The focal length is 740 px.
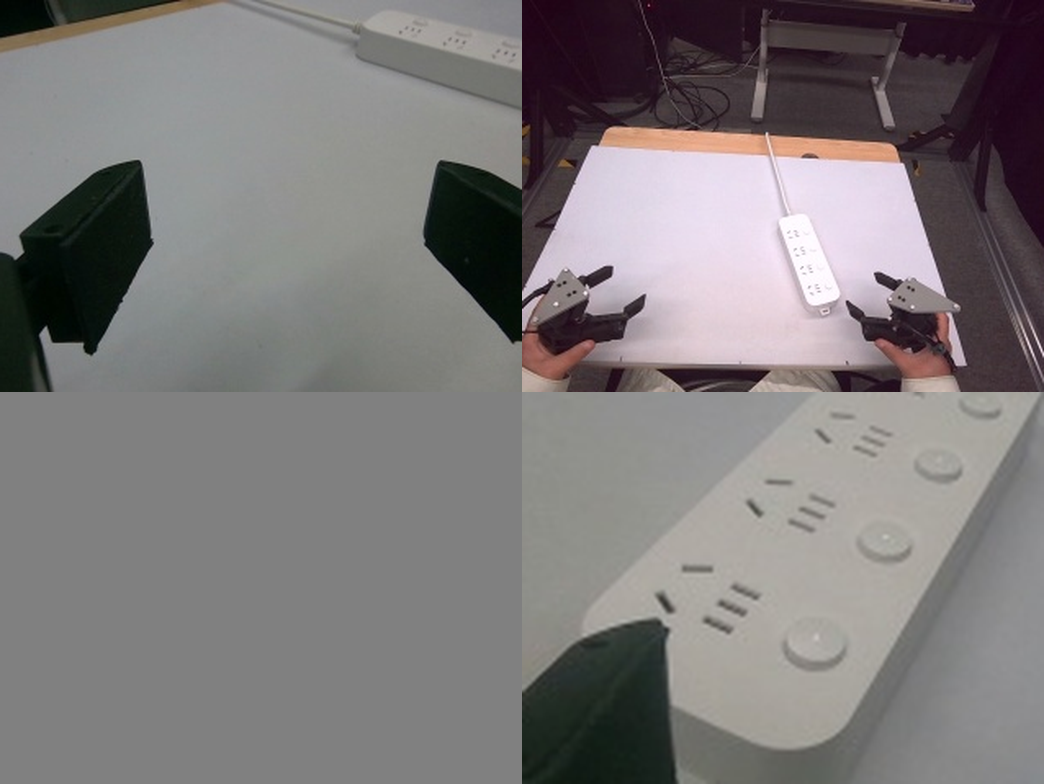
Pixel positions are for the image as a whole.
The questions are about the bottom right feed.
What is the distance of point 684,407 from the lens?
291mm

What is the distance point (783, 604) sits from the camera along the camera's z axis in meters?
0.181

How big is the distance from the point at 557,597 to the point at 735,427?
103 mm

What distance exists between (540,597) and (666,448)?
8.1 centimetres

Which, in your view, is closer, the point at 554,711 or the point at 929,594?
the point at 554,711

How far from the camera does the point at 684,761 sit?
0.170 meters

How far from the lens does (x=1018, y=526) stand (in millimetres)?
260

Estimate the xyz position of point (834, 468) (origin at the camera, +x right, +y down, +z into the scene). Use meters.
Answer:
(0.015, -0.035, 0.221)

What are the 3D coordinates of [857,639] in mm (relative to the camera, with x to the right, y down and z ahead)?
(18, 12, 176)

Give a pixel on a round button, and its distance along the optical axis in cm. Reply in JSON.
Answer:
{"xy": [813, 639], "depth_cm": 17.2}

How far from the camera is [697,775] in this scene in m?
0.171

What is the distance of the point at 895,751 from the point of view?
19.1 centimetres

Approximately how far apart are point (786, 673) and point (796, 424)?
0.322 ft

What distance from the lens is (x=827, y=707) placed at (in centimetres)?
16.1

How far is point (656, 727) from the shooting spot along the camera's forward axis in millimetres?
90

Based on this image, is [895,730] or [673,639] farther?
[895,730]

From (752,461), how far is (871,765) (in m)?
0.094

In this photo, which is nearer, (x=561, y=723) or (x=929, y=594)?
(x=561, y=723)
